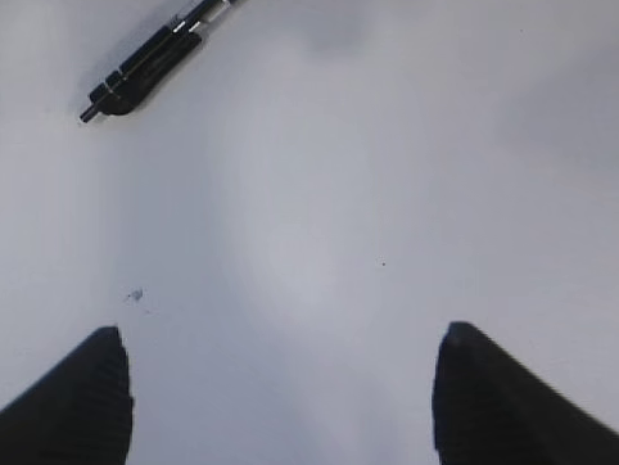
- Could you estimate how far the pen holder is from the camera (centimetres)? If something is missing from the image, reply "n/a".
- n/a
- Tell me the distance from the viewpoint to the spot at pixel <528, 215>. Report lengths in centimetres.
- 28.5 cm
- Along the viewing direction, how far away is the spot at pixel <213, 294> (centimetres)?
- 28.5 cm
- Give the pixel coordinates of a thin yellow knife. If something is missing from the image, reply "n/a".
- n/a
- Can you tell me whether the pen or the spot at pixel <602, 174> is closer to the camera? If something is missing from the image, reply "n/a".
- the pen
